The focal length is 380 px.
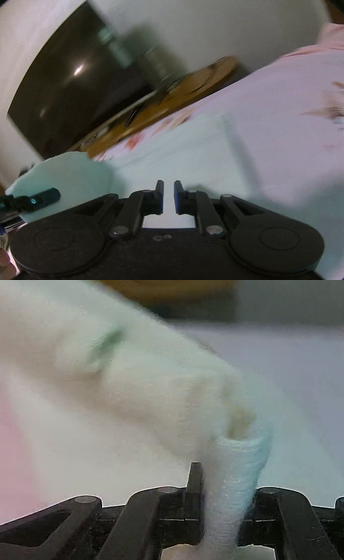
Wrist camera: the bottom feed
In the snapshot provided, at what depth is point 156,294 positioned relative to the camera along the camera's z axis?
0.729 meters

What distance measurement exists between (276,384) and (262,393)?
0.035 meters

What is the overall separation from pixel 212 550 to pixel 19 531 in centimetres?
5.4

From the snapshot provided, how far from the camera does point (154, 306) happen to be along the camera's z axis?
74.2 cm

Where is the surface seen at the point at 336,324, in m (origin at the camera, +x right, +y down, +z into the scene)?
(0.704, -0.404, 1.480)

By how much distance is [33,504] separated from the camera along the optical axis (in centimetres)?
24.8

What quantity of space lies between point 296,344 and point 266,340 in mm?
52

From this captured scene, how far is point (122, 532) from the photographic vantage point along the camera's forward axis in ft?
0.277

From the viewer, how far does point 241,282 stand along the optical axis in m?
1.239

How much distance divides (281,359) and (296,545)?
1.429ft

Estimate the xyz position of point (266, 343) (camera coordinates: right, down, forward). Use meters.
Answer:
(0.131, -0.105, 0.505)

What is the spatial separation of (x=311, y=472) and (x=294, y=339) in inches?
10.82

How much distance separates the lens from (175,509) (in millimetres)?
105

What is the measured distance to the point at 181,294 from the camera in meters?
0.765

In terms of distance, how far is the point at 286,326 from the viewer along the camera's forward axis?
1422 mm

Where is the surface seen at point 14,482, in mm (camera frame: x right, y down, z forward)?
(-115, 47, 256)

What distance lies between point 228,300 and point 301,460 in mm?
1046

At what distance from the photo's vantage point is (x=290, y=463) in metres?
0.337
